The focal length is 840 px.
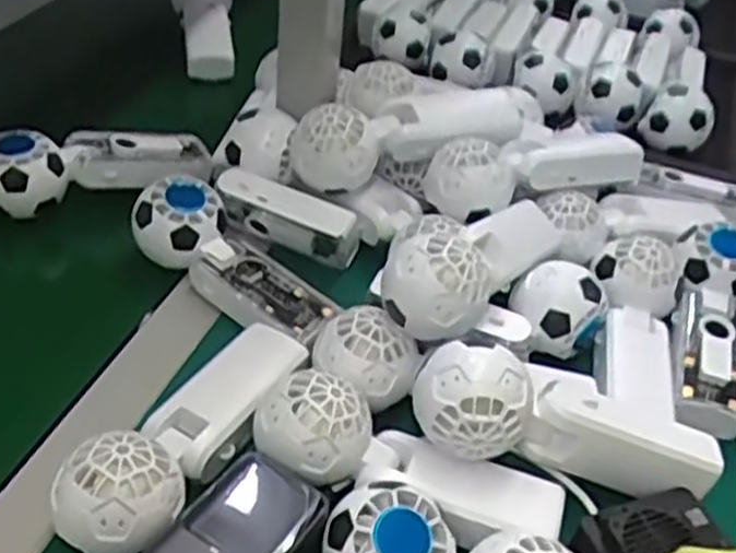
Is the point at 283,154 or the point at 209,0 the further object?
the point at 209,0

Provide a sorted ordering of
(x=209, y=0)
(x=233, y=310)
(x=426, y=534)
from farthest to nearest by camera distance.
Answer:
(x=209, y=0) > (x=233, y=310) > (x=426, y=534)

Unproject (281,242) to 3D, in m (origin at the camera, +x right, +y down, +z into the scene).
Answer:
(-0.064, -0.025, 0.620)

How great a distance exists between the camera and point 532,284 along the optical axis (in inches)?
21.79

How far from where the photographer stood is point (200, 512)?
1.326ft

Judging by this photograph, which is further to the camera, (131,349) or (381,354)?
(131,349)

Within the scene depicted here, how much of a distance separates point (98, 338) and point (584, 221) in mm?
363

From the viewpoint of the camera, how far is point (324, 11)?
0.638 m

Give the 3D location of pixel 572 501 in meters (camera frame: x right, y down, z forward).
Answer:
(0.112, 0.122, 0.459)

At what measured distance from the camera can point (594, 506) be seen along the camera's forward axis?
1.472 ft

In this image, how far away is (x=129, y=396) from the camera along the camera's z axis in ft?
1.931

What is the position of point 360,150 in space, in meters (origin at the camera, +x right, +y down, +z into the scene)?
(-0.005, -0.089, 0.595)

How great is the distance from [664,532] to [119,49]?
61.9 cm

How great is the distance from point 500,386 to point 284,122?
0.297 metres

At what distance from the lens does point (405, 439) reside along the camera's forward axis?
46.9 centimetres

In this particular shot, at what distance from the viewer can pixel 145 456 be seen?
410 millimetres

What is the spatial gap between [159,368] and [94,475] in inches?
7.32

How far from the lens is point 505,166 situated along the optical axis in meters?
0.602

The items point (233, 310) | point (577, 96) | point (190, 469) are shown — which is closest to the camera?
point (190, 469)

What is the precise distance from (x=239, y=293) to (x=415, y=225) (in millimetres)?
129

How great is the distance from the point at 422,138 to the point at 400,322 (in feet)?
0.573

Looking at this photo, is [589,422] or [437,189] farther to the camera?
[437,189]

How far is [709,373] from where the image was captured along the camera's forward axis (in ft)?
1.721
